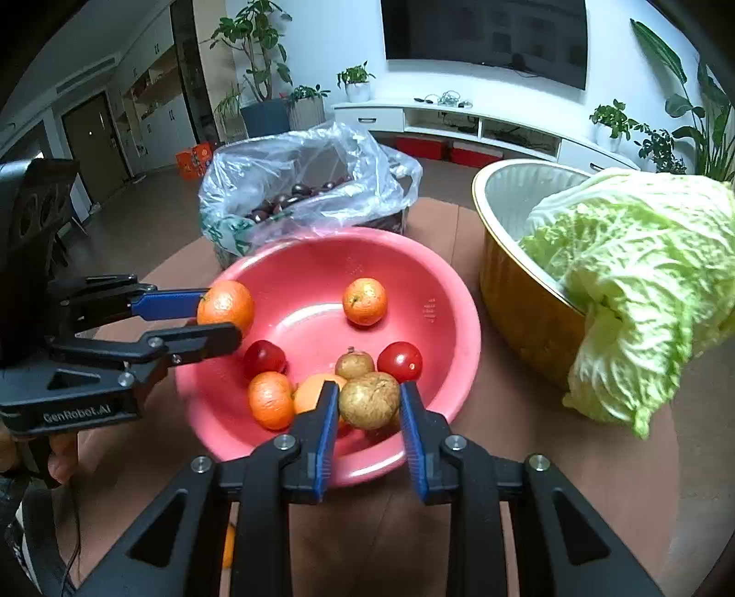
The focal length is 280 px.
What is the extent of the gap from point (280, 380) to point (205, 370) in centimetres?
5.2

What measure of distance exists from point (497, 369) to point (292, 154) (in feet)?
1.105

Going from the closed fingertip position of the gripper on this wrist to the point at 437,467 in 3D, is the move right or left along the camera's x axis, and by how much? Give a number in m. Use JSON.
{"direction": "right", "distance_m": 0.019}

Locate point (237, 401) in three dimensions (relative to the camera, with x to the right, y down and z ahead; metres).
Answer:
(-0.087, 0.055, 0.168)

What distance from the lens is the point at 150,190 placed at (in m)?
2.320

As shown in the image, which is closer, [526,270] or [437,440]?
[437,440]

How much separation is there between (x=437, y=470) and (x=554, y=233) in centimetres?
13.4

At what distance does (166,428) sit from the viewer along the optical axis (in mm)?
179

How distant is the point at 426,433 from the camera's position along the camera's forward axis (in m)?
0.085

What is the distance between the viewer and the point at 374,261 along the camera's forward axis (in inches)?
9.06

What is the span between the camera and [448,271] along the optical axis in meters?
0.187

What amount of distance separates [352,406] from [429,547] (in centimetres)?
10.8

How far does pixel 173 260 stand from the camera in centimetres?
33.9

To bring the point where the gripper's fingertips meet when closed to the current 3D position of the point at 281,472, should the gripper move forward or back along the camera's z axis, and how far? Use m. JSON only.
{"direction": "back", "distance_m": 0.060}

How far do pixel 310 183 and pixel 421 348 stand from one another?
0.280 m

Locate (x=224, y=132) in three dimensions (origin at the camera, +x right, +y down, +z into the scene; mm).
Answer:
(-1414, -1846, 2058)

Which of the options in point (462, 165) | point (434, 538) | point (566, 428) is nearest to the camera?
point (434, 538)

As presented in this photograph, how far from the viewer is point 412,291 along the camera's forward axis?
21.5 centimetres

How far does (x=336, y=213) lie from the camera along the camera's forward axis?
21.2 cm

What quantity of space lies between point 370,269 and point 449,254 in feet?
0.344

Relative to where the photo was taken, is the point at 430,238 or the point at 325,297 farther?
the point at 430,238

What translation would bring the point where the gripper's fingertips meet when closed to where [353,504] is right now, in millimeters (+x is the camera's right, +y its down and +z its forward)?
(-10, 78, 17)

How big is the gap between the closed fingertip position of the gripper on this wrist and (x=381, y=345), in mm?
91

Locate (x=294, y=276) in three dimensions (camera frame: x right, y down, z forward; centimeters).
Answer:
(-6.4, -3.7, 23.7)

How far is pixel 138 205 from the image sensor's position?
2.071 metres

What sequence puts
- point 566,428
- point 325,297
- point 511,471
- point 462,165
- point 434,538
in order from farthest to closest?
point 462,165
point 325,297
point 566,428
point 434,538
point 511,471

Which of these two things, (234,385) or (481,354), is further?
(481,354)
